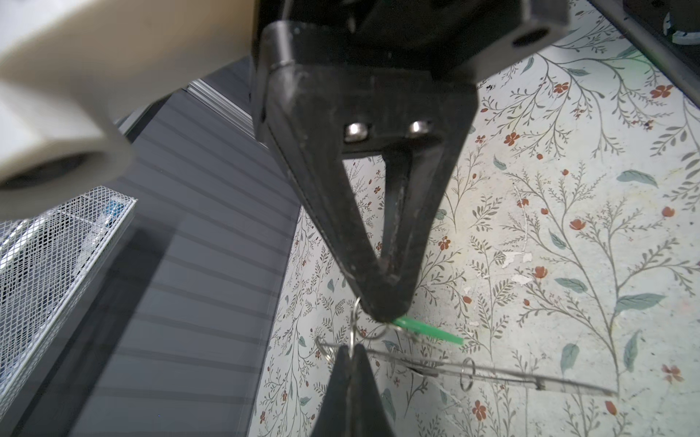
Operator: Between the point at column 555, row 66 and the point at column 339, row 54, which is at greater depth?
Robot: The point at column 555, row 66
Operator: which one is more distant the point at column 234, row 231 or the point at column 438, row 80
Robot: The point at column 234, row 231
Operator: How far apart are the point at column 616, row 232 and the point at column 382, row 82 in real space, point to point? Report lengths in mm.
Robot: 285 mm
